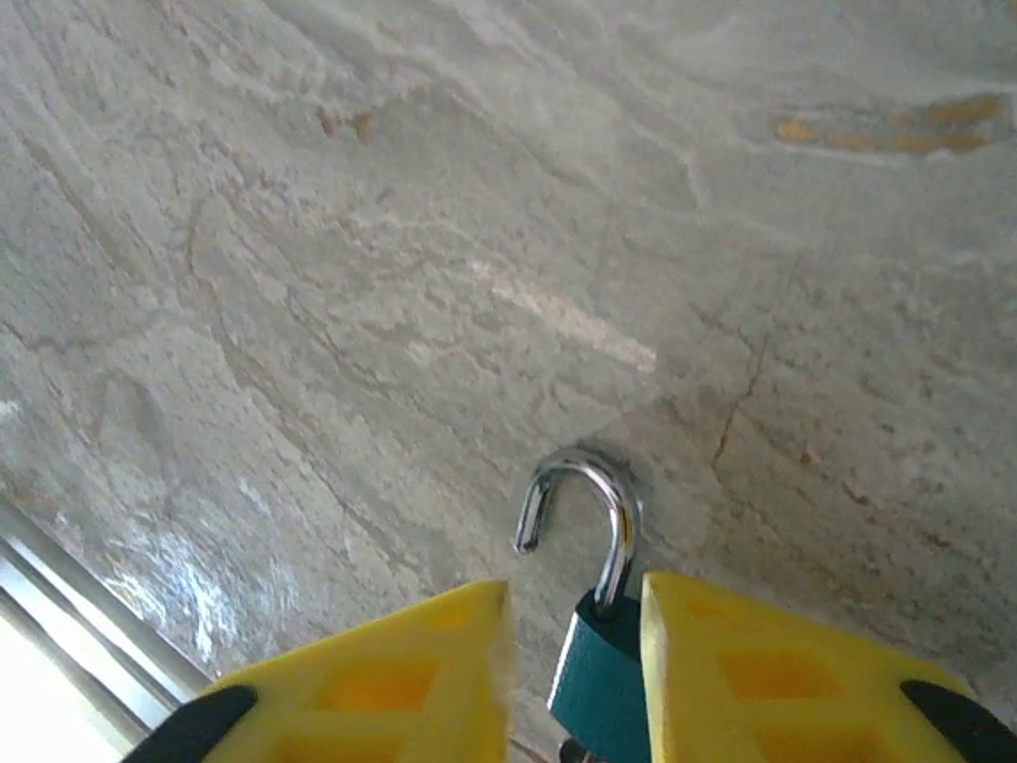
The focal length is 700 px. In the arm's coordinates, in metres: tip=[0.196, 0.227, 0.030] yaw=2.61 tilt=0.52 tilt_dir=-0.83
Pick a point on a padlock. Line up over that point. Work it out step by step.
Padlock: pixel (597, 676)
Where the gripper would land: (628, 550)
Offset right in the picture: about -0.002 m
Offset up in the picture: about -0.019 m
Picture right, in the arm's axes = (cos(yaw), sin(yaw)) = (cos(2.61), sin(2.61)) = (-0.862, 0.507)
Picture up, in the arm's axes = (-sin(yaw), cos(yaw)) = (-0.507, -0.862)
Move = offset right * picture right + offset up * picture up = -0.002 * (-0.862, 0.507) + (-0.019) * (-0.507, -0.862) = (0.011, 0.015) m
Target = tip + move = (0.196, 0.227) + (0.011, 0.015) = (0.207, 0.242) m
Length of the move = sqrt(0.011^2 + 0.015^2) = 0.019 m
Lined up already (within 0.02 m)? 0.019 < 0.02, so yes
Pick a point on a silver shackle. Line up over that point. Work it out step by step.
Silver shackle: pixel (611, 494)
Where the gripper would land: (628, 550)
Offset right in the picture: about -0.003 m
Offset up in the picture: about 0.009 m
Picture right, in the arm's axes = (cos(yaw), sin(yaw)) = (cos(2.61), sin(2.61)) = (-0.862, 0.507)
Picture up, in the arm's axes = (-sin(yaw), cos(yaw)) = (-0.507, -0.862)
Move = offset right * picture right + offset up * picture up = -0.003 * (-0.862, 0.507) + 0.009 * (-0.507, -0.862) = (-0.002, -0.009) m
Target = tip + move = (0.196, 0.227) + (-0.002, -0.009) = (0.194, 0.218) m
Length of the move = sqrt((-0.002)^2 + (-0.009)^2) = 0.009 m
Lined up already (within 0.02 m)? 0.009 < 0.02, so yes
